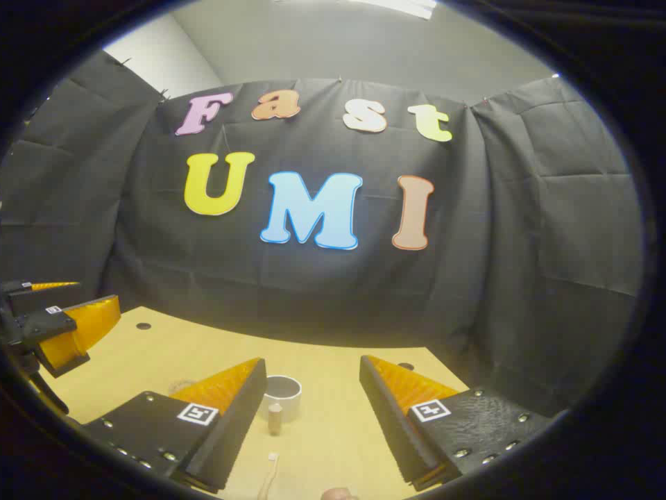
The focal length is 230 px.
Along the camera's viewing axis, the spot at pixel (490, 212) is 96 centimetres out.
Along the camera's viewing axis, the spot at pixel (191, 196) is 96 centimetres out.
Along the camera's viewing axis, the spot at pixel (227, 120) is 108 centimetres out.
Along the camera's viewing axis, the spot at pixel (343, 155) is 108 centimetres out.
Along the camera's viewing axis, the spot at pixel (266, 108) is 114 centimetres out.
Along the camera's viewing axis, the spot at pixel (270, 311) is 99 centimetres out.
